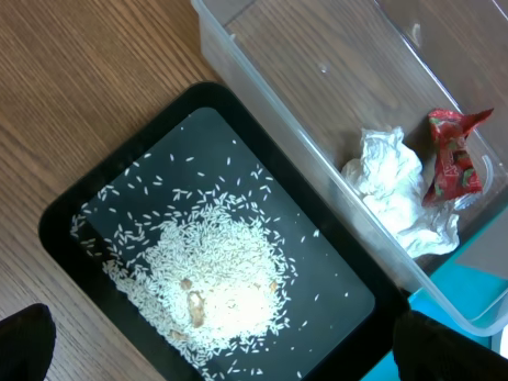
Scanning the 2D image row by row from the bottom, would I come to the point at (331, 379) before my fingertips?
yes

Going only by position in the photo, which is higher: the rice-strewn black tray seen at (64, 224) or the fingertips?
the rice-strewn black tray seen at (64, 224)

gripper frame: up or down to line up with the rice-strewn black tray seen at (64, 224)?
down

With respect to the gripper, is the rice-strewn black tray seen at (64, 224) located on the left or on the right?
left

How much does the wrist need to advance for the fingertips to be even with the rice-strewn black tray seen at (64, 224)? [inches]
7.5 inches

